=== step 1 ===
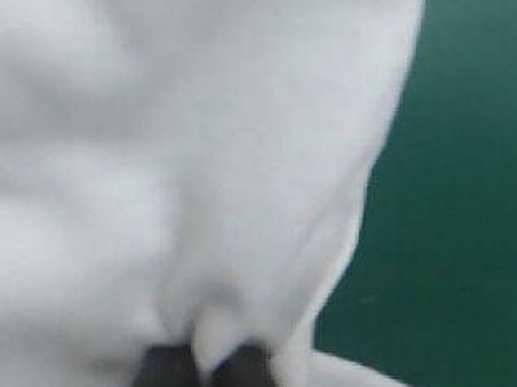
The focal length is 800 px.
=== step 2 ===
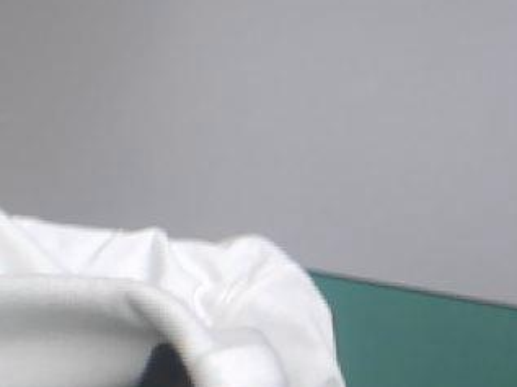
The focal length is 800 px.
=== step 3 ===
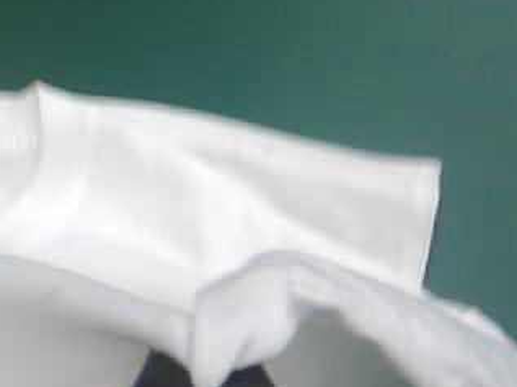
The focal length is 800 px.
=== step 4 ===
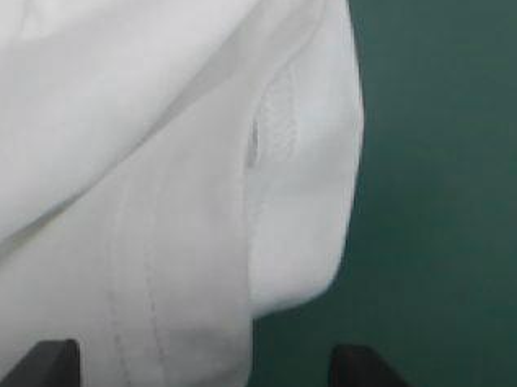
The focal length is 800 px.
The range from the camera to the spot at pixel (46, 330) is 16.2 centimeters.
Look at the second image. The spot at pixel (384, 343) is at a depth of 48.4 centimeters.
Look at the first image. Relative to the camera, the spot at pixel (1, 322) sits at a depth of 10.5 centimeters.
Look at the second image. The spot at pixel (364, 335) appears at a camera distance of 48.6 centimeters.
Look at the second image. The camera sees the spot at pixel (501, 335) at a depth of 49.7 centimeters.
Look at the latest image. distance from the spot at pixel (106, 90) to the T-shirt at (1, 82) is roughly 2.4 centimeters
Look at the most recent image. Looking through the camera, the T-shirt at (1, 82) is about 16.5 centimeters away.
